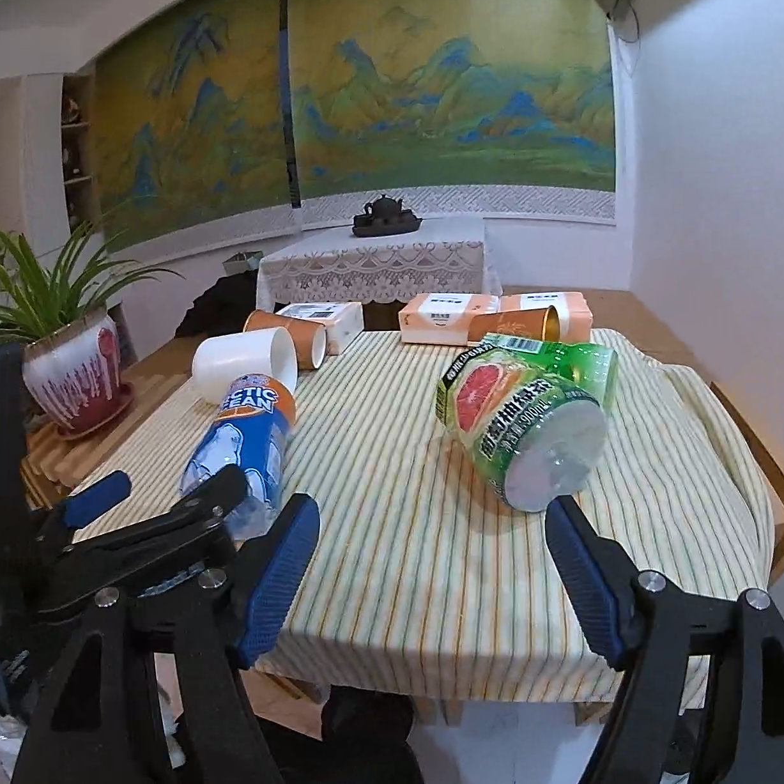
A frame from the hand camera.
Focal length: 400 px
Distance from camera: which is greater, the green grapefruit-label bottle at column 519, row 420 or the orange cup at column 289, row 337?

The orange cup.

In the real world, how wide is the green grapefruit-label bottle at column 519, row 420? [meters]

~0.073 meters.

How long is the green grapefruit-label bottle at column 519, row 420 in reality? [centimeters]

~12.1 centimeters.

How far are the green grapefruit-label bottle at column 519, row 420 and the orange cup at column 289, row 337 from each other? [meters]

~0.284 meters.

